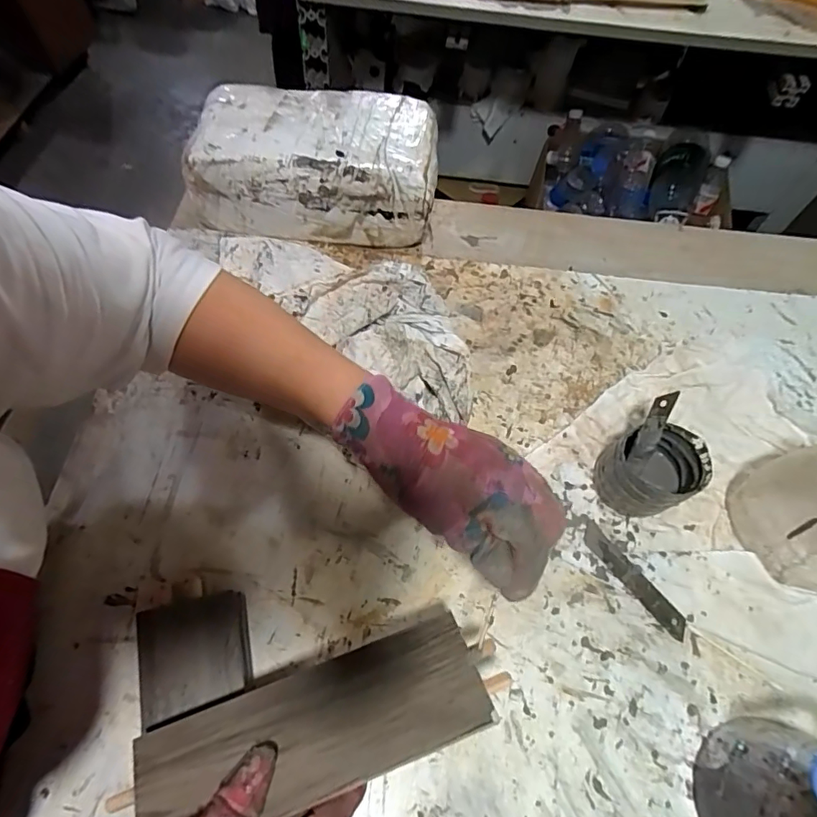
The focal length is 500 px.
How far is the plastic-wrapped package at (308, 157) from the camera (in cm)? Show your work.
Opposite edges: (183, 152), (437, 176)
Physical size ≈ 26.8 cm
Size in pixels = √((437 − 183)² + (176 − 152)²) = 255 px
Distance = focal length × physical size ÷ size in pixels = 500 × 26.8 ÷ 255 = 52.5 cm
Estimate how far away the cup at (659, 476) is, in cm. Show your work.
Opposite edges: (593, 470), (712, 470)
Physical size ≈ 9.4 cm
Size in pixels = 712 − 593 = 119 px
Distance = focal length × physical size ÷ size in pixels = 500 × 9.4 ÷ 119 = 39.5 cm
